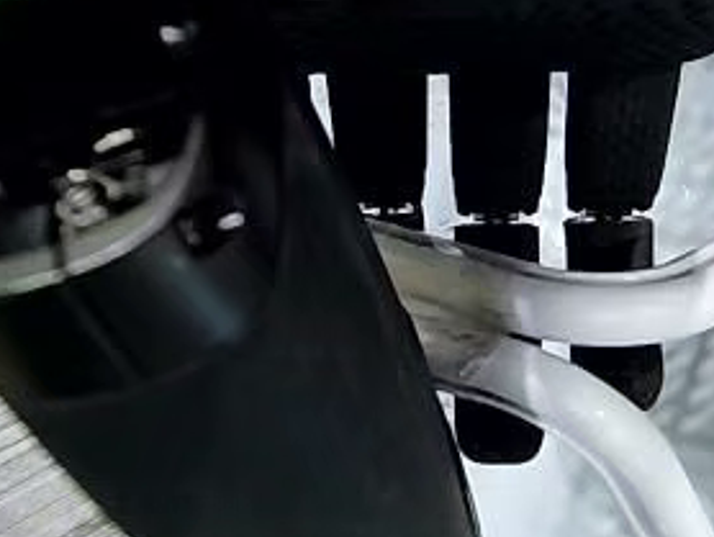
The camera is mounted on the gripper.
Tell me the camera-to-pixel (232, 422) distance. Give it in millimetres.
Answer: 65
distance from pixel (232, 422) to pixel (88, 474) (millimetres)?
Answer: 14
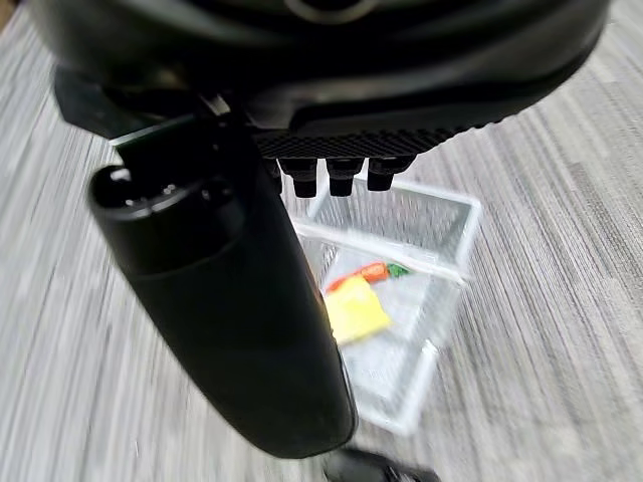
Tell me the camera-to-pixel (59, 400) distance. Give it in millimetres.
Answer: 689
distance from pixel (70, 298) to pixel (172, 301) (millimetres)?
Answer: 991
